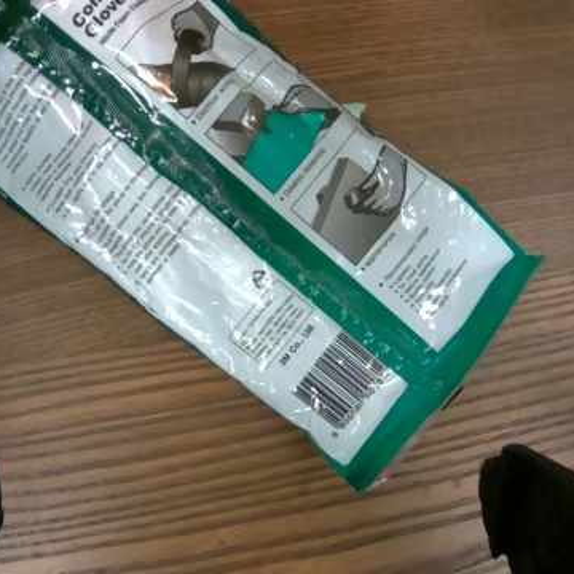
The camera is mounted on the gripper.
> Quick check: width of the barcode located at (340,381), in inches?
That'd be about 1.4 inches.
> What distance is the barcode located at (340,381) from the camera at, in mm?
It's 232 millimeters away.
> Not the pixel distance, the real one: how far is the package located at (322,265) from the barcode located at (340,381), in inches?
roughly 2.1 inches
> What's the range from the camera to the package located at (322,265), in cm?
The package located at (322,265) sits about 22.4 centimeters away.
